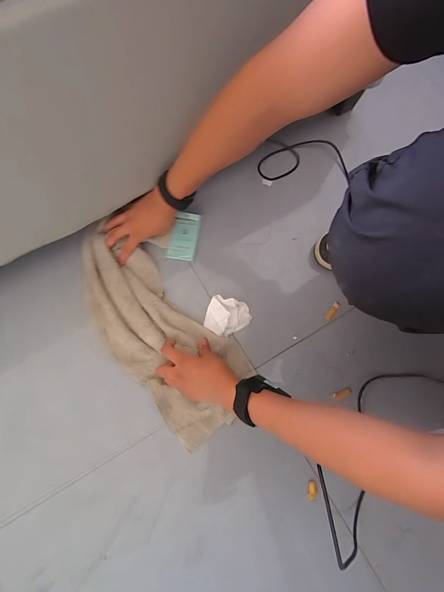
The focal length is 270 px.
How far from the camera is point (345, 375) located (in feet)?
1.743

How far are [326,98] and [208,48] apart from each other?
0.181 m

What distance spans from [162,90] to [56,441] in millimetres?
615

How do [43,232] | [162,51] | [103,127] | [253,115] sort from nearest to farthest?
[253,115] → [162,51] → [103,127] → [43,232]

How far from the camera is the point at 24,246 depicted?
1.569 ft

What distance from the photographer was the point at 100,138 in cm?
40.9

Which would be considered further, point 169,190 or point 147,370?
point 147,370

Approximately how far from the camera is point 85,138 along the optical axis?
0.402 meters

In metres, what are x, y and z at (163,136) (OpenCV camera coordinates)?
(-0.094, -0.258, 0.436)

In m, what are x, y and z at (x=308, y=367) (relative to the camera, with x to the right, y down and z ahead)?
(0.170, 0.140, 0.527)

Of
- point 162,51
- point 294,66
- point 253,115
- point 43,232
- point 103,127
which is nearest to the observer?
point 294,66

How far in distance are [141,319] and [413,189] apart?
18.56 inches

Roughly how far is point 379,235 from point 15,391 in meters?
0.711

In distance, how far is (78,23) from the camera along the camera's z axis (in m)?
0.272

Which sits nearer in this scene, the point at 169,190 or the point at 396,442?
the point at 396,442

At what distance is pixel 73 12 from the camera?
0.261 m

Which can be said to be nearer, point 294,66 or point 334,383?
point 294,66

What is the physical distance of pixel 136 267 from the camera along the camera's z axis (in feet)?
1.859

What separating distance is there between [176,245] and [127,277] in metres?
0.123

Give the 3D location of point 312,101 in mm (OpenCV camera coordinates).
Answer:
(88, -190, 263)

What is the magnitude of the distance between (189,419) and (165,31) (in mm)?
567

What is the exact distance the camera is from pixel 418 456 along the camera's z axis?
0.790 feet

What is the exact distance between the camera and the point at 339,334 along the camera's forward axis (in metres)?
0.543
